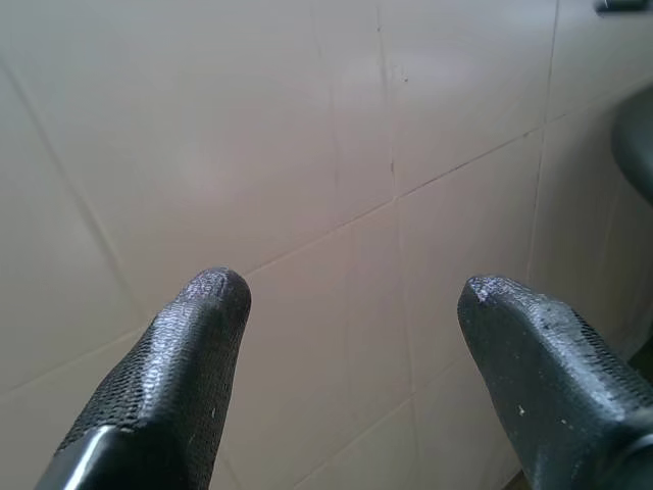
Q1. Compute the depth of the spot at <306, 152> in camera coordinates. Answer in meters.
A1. I'd estimate 0.269 meters.

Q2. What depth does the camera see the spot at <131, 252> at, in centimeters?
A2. Looks like 23.2 centimeters.

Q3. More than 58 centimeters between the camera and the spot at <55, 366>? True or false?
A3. False.

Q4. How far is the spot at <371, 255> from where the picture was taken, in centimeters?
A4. Approximately 34.8 centimeters.

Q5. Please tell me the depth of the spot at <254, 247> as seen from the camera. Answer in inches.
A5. The spot at <254, 247> sits about 10.9 inches away.

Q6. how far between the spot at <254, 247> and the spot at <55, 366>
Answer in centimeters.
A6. Around 13.3 centimeters.

